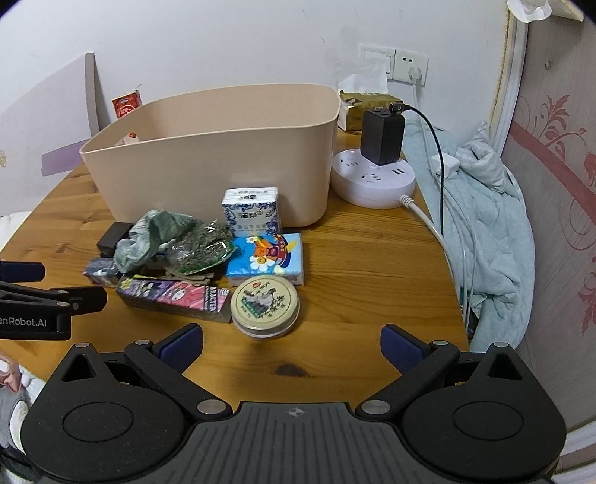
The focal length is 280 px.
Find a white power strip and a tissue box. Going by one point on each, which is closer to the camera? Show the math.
White power strip: pixel (365, 184), depth ≈ 31.1 cm
Tissue box: pixel (259, 254), depth ≈ 24.8 cm
Compare the depths: 24.8 < 31.1
Closer to the camera: tissue box
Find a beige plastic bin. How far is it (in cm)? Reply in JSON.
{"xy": [209, 142], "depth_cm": 21.1}
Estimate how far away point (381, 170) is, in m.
0.33
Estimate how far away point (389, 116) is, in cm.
29.7
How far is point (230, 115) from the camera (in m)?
0.38
